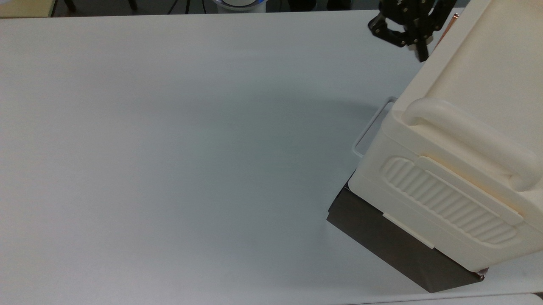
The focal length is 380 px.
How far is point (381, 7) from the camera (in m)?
0.545
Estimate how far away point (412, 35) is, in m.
0.559
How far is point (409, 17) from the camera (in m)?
0.534
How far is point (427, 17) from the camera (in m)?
0.537
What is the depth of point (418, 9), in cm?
53.2
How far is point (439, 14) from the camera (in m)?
0.542
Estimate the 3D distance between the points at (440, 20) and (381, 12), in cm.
8.8
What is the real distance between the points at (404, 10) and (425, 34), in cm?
6.0
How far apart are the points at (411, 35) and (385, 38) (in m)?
0.038
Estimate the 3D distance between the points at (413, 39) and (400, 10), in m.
0.056
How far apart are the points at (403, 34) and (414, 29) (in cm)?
2.6
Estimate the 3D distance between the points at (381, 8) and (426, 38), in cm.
8.9
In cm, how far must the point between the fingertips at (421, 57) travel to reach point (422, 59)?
1.2
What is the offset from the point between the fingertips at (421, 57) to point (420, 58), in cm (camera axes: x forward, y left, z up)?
-1.3, 0.7, -0.4
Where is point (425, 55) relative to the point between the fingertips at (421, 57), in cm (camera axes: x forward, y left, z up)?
-1.5, 0.1, 0.0
